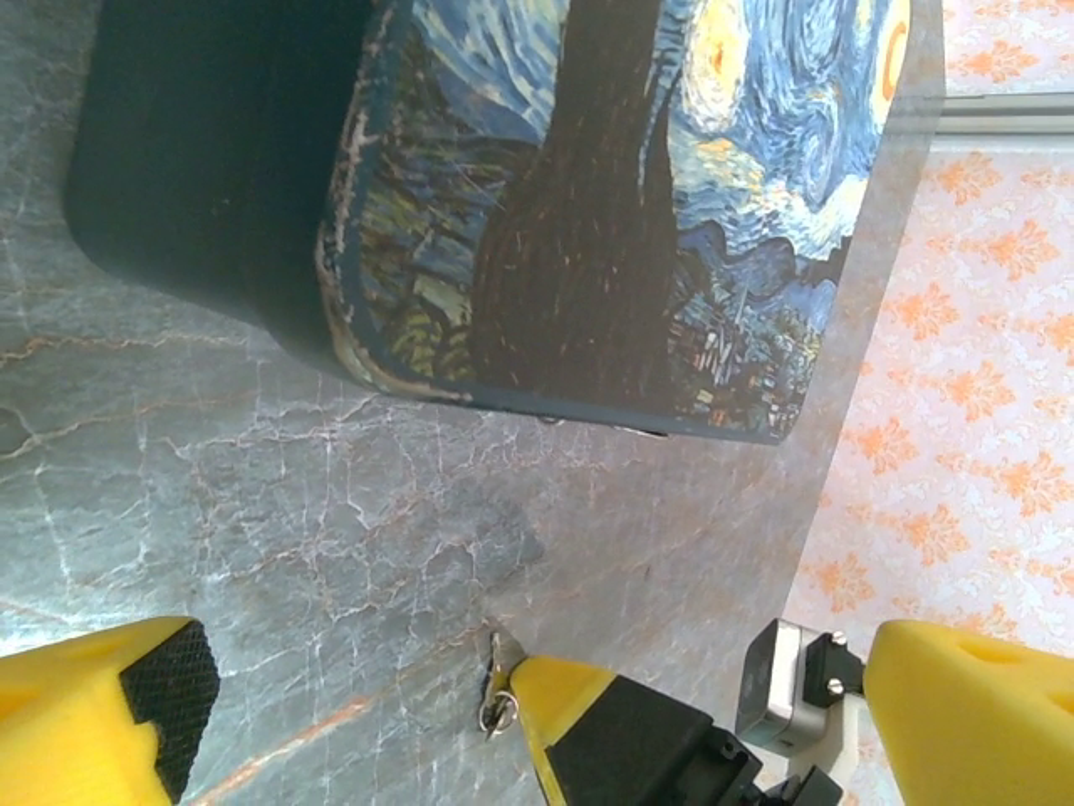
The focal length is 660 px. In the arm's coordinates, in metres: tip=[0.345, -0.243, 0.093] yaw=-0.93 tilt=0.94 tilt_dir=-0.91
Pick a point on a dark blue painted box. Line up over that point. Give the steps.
Dark blue painted box: pixel (638, 202)
Where the gripper would land: (230, 479)
Offset right in the picture ≈ 0.034 m
Offset up in the picture ≈ 0.057 m
Picture right, in the arm's axes = (cos(yaw), sin(yaw)) = (cos(-0.93), sin(-0.93)) = (0.598, -0.802)
Picture up, in the arm's axes = (-sin(yaw), cos(yaw)) = (0.802, 0.598)
Move = offset right · picture right + offset up · picture up = 0.034 · (0.598, -0.802) + 0.057 · (0.802, 0.598) = (0.066, 0.007) m
Target = tip + move = (0.345, -0.243) + (0.066, 0.007) = (0.411, -0.236) m
Length of the move = √(0.066² + 0.007²) = 0.066 m
Lined up before the move (within 0.02 m)? 0.066 ≥ 0.02, so no
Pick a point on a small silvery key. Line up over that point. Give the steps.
Small silvery key: pixel (497, 685)
Where the gripper would land: (230, 479)
Offset right in the picture ≈ 0.077 m
Offset up in the picture ≈ -0.126 m
Picture right, in the arm's axes = (cos(yaw), sin(yaw)) = (cos(-0.93), sin(-0.93)) = (0.598, -0.802)
Picture up, in the arm's axes = (-sin(yaw), cos(yaw)) = (0.802, 0.598)
Move = offset right · picture right + offset up · picture up = 0.077 · (0.598, -0.802) + (-0.126) · (0.802, 0.598) = (-0.055, -0.137) m
Target = tip + move = (0.345, -0.243) + (-0.055, -0.137) = (0.290, -0.380) m
Length of the move = √((-0.055)² + (-0.137)²) = 0.148 m
Lined up before the move (within 0.02 m)? 0.148 ≥ 0.02, so no
